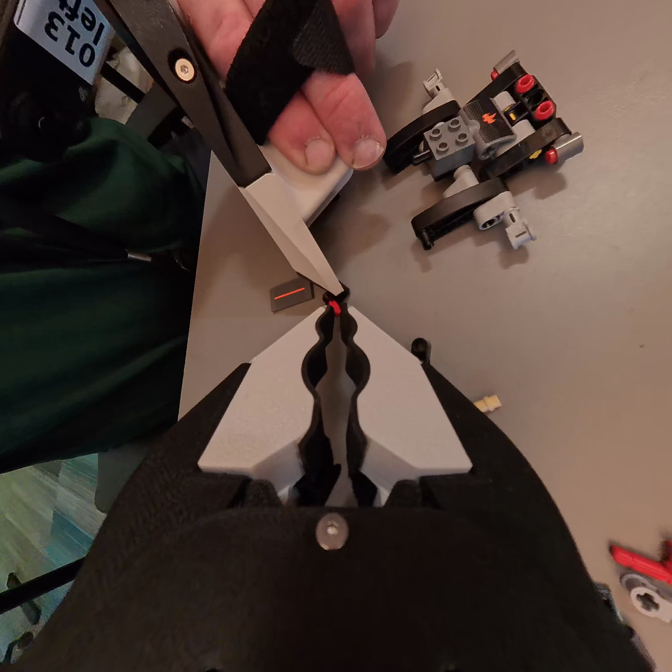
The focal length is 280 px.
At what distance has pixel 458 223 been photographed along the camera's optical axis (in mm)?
132

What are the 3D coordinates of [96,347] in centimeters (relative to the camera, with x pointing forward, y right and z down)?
(22.0, -18.7, 0.9)

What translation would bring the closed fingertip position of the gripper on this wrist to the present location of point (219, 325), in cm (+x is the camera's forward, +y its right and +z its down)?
(5.9, -8.7, 0.7)

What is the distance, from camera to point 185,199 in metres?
0.284

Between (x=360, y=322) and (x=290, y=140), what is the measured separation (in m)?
0.078

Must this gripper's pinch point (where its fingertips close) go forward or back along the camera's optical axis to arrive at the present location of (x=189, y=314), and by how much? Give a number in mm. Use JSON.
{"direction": "forward", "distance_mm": 124}

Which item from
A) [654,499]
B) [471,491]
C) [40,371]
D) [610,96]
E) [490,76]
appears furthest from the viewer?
[40,371]

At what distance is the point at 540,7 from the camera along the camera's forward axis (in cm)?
13.0

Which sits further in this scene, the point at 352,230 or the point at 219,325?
the point at 219,325

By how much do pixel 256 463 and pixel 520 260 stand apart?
0.420 ft

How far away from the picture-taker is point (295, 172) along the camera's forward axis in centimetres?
12.5

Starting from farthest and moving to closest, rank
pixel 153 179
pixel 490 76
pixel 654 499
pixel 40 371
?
pixel 153 179 > pixel 40 371 > pixel 490 76 > pixel 654 499

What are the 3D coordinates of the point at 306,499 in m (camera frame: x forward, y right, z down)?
(0.154, -0.016, 0.089)

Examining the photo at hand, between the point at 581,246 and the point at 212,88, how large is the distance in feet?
0.492

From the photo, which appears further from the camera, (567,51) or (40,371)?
(40,371)

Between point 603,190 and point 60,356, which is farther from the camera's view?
point 60,356

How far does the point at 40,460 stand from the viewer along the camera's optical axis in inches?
9.61

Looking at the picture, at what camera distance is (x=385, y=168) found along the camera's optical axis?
0.524 feet

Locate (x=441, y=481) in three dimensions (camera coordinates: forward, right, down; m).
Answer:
(0.061, 0.023, 0.032)

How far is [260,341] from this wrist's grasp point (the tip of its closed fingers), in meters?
0.065

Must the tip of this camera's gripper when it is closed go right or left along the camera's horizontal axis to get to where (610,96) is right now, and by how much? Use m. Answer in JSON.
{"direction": "right", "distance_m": 0.109}

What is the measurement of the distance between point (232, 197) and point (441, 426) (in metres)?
0.230

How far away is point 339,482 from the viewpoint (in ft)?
0.484

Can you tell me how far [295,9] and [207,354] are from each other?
0.191 m

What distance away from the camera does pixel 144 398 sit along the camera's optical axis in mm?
280

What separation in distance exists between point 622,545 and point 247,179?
0.187 m

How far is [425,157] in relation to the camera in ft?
0.405
